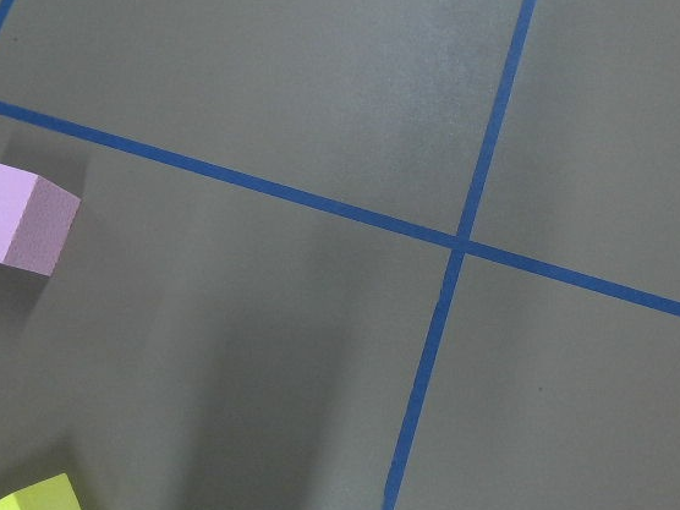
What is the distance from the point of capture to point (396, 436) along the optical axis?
0.392 m

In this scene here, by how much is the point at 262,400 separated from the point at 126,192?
0.185 meters

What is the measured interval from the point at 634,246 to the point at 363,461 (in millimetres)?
251

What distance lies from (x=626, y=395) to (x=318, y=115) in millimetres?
304

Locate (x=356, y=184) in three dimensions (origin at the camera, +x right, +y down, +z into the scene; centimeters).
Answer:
(1.3, -5.3, 42.4)

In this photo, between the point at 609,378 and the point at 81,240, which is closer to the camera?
the point at 609,378

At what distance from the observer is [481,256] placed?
412mm

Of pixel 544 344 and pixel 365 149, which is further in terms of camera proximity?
pixel 365 149

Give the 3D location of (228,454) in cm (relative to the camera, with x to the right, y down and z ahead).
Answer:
(-7.7, 13.8, 39.4)

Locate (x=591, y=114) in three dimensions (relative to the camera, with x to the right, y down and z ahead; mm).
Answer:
(194, -109, 428)

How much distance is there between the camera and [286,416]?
39.7 cm

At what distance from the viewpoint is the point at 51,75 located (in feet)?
1.465

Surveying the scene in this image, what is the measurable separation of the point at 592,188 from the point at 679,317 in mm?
112

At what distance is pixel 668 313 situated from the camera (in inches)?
15.77

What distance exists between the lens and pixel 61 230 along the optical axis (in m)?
0.416

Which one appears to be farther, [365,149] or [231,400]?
[365,149]

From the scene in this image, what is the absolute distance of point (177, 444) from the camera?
39.6 centimetres

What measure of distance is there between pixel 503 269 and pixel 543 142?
0.343ft

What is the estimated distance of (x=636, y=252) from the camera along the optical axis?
409 mm

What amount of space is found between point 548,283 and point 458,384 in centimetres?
9.9

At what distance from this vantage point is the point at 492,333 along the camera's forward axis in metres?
0.402
